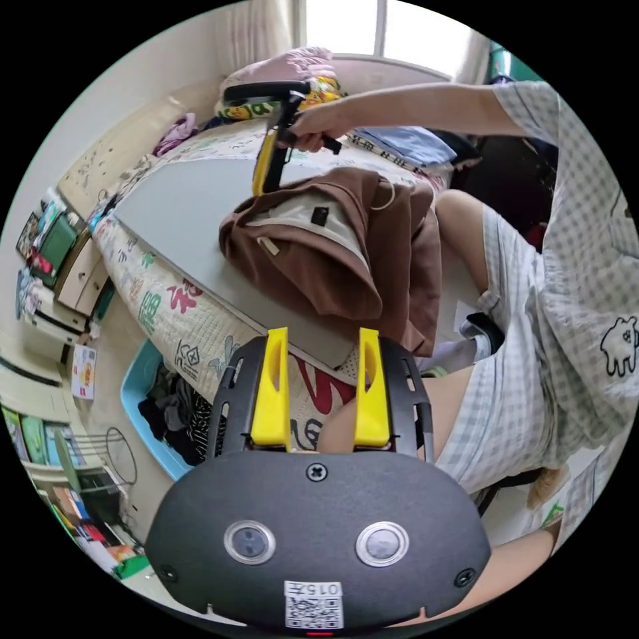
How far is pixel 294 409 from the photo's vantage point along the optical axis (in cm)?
25.9

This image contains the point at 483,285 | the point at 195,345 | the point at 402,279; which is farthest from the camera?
the point at 483,285

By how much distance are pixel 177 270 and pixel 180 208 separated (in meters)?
0.28

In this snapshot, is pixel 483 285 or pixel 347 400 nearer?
pixel 347 400

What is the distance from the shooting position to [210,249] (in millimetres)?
354

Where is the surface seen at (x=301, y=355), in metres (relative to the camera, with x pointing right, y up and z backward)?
(-0.029, -0.046, -0.280)

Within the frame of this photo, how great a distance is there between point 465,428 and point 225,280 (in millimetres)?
429

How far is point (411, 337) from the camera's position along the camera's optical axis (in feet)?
0.94

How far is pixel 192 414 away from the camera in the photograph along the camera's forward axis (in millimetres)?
537

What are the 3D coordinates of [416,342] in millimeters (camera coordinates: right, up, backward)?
(156, -28, -284)

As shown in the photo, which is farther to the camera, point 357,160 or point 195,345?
point 357,160

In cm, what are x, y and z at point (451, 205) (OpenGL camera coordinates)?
(36.2, 33.2, -37.8)

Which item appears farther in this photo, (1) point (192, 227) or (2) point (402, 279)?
(1) point (192, 227)

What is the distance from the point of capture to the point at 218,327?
1.012 feet

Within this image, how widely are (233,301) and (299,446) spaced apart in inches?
10.34

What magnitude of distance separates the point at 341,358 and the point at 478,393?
0.638 feet

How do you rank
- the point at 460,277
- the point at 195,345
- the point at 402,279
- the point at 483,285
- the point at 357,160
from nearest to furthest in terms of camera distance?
the point at 402,279 < the point at 195,345 < the point at 483,285 < the point at 357,160 < the point at 460,277

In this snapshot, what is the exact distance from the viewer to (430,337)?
0.946 ft

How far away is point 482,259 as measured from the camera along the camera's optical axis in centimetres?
34.6

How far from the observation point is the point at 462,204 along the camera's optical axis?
0.35 m

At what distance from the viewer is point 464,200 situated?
1.127ft

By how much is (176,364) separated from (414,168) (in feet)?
3.02

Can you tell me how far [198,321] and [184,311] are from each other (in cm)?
5.5
